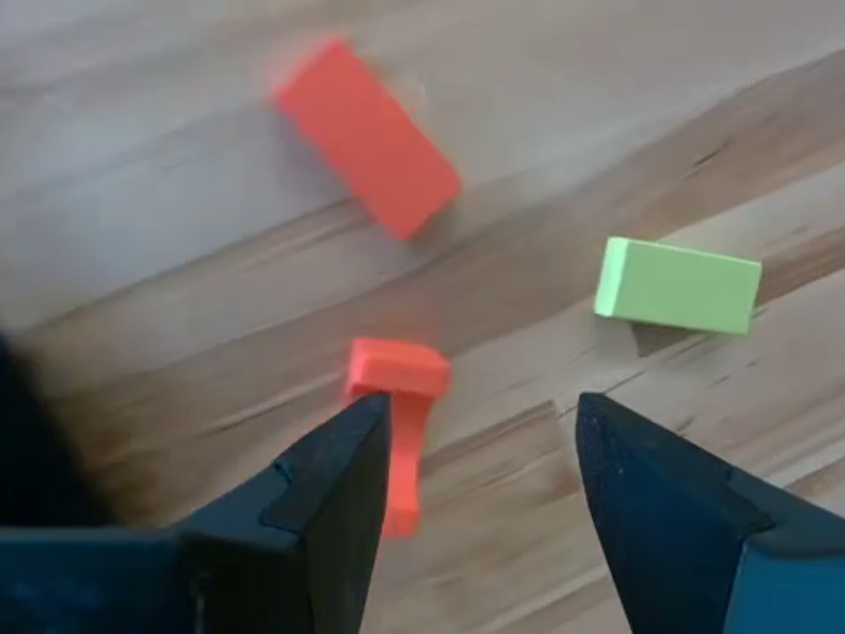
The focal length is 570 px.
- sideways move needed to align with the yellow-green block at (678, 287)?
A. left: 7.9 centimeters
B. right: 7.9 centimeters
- B
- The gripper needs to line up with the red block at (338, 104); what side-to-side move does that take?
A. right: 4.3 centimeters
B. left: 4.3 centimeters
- B
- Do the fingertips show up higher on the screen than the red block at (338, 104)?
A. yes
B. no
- B
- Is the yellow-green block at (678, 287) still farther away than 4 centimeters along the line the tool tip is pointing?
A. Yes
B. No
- A
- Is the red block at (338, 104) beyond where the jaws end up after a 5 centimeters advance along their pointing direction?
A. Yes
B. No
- A
